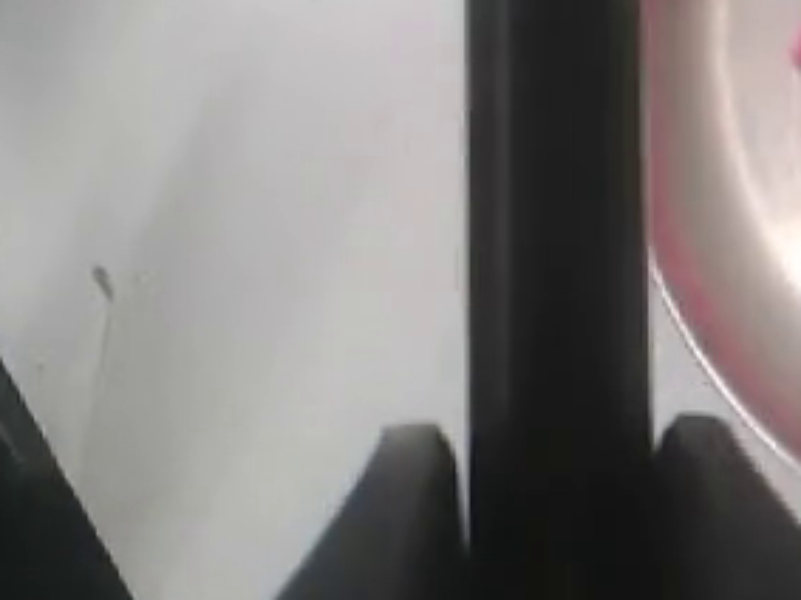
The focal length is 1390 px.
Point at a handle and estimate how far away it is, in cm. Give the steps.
Position in the image: (561, 417)
Opposite edges: (472, 244), (645, 241)
Size in the image = √((645 − 472)² + (244 − 241)²) = 173 px
Actual size ≈ 1.4 cm
Depth = focal length × actual size ÷ size in the image = 1390 × 1.4 ÷ 173 = 11.2 cm
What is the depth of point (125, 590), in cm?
51.8
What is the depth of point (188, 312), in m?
0.520
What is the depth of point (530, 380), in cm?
11.0
